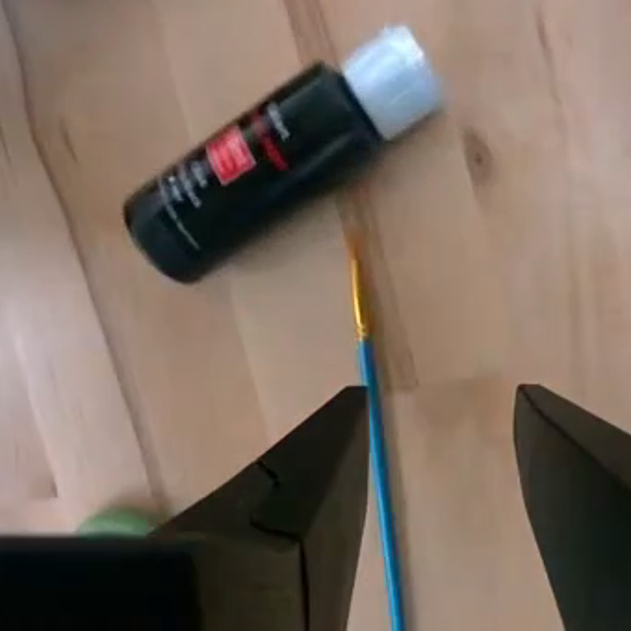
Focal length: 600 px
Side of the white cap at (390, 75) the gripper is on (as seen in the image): right
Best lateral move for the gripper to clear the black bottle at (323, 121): right.
